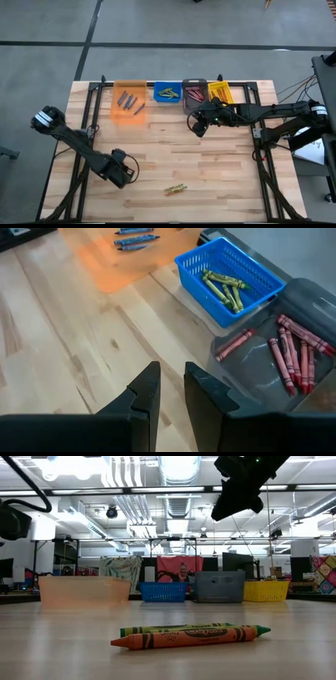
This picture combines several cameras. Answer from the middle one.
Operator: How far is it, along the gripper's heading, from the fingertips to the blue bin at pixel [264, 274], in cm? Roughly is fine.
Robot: That'd be 25 centimetres.
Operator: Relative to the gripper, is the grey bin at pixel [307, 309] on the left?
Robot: Nope.
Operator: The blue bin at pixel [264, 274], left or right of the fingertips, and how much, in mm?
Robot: Estimate: 167 millimetres to the right.
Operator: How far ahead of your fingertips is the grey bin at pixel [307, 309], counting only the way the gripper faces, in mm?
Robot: About 204 millimetres along the axis.
